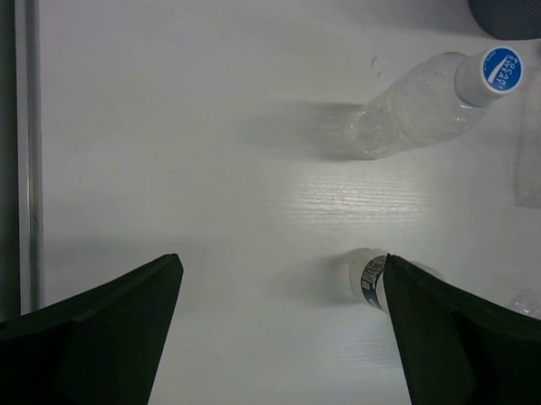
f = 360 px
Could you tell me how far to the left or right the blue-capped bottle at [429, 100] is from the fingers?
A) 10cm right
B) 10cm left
A
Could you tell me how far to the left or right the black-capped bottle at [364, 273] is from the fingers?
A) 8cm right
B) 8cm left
A
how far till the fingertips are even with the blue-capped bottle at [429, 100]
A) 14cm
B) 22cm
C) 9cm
A
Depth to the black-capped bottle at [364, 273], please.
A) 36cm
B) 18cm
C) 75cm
A
